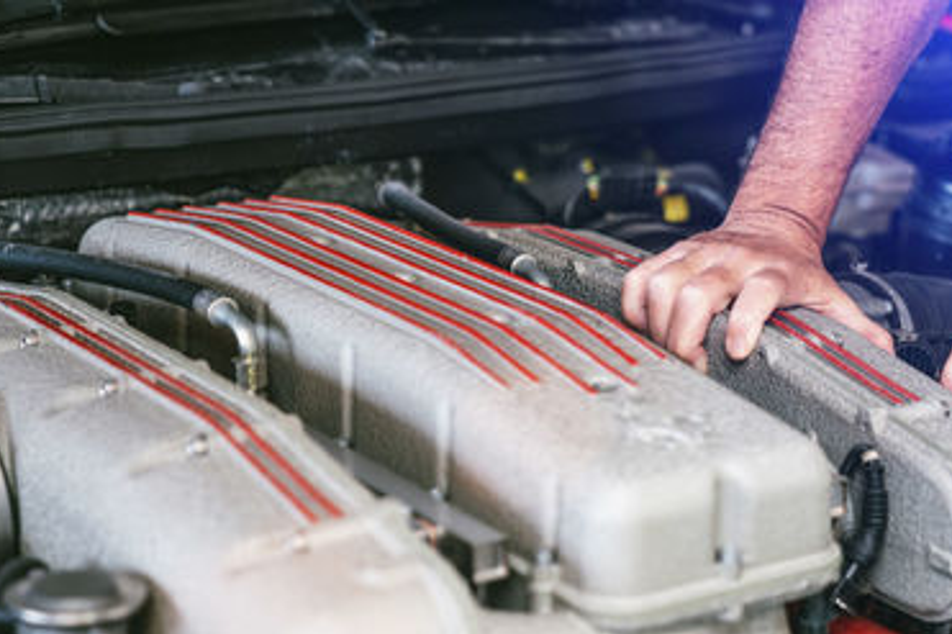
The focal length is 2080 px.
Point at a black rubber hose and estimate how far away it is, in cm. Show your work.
Pixel: (458, 232)
Edge pixels: (378, 188), (547, 283)
Size in pixels = √((547 - 378)² + (283 - 188)²) = 194 px
Physical size ≈ 12.4 cm
Distance from the camera = focal length · physical size / size in pixels = 2080 · 12.4 / 194 = 132.9 cm
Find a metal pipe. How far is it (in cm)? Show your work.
Pixel: (242, 337)
Edge pixels: (211, 291), (263, 391)
Size in pixels = √((263 - 211)² + (391 - 291)²) = 113 px
Physical size ≈ 6.2 cm
Distance from the camera = focal length · physical size / size in pixels = 2080 · 6.2 / 113 = 114.1 cm
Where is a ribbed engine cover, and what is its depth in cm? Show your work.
Pixel: (514, 406)
Edge pixels: (103, 222), (827, 581)
Size in pixels = √((827 - 103)² + (581 - 222)²) = 808 px
Physical size ≈ 41.4 cm
Distance from the camera = focal length · physical size / size in pixels = 2080 · 41.4 / 808 = 106.6 cm
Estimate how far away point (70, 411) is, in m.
1.081
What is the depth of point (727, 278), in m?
1.248
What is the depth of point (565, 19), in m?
1.766
